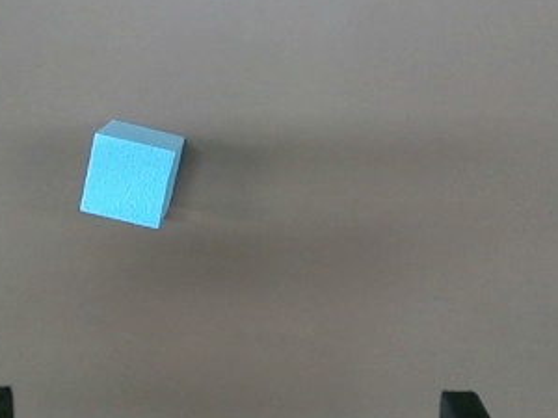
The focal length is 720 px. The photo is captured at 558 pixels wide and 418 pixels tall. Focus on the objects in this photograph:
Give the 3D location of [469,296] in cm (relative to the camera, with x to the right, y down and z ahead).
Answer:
(16.2, 7.3, 62.4)

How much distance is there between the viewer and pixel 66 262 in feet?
2.00

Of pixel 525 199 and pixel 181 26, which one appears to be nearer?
pixel 181 26

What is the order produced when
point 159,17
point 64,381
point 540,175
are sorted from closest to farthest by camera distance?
1. point 159,17
2. point 540,175
3. point 64,381

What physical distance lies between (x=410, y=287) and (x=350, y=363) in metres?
0.09

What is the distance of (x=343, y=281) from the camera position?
2.028ft

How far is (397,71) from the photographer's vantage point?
567 mm

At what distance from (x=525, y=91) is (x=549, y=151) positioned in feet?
0.18

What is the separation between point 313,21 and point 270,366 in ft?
0.98

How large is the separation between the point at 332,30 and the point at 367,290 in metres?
0.22

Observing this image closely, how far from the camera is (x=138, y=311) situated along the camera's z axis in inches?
24.53

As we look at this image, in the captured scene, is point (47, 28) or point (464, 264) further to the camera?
point (464, 264)

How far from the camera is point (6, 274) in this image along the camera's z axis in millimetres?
611

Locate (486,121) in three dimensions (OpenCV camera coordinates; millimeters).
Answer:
(168, -71, 580)

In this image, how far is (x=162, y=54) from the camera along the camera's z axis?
22.03 inches

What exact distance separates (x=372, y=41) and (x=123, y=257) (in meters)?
0.27

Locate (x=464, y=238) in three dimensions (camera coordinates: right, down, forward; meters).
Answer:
(0.155, 0.024, 0.609)

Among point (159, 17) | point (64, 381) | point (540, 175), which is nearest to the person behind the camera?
point (159, 17)

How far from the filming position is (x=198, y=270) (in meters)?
0.61

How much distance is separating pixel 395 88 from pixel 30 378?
1.306ft

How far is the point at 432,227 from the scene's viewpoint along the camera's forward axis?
1.986ft

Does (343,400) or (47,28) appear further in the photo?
(343,400)

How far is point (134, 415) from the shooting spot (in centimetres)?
65.2
